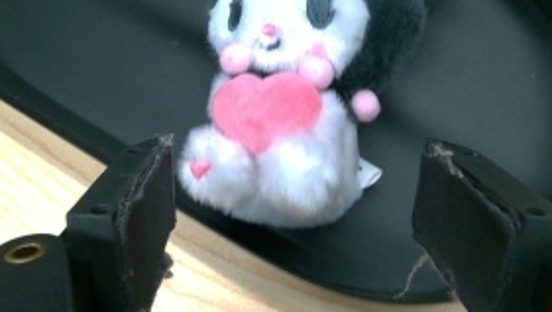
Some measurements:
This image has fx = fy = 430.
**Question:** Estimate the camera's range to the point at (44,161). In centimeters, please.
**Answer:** Maybe 17.7 centimeters.

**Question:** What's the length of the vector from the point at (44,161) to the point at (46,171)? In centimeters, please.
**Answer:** About 0.5 centimeters apart.

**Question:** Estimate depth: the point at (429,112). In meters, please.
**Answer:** 0.167 meters from the camera.

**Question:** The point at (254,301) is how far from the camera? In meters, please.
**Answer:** That's 0.156 meters.

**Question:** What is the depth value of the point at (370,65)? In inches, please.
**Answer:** 5.3 inches or so.

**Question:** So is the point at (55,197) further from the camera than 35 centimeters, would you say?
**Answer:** no

